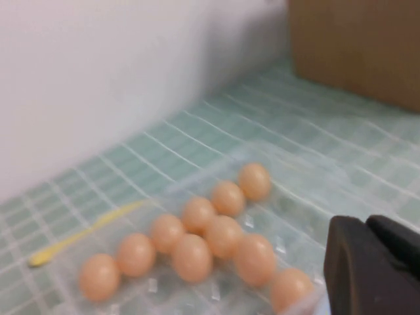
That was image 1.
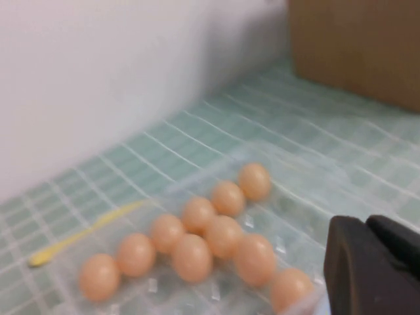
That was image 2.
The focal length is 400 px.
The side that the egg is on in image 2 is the left.
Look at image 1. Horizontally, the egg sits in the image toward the left.
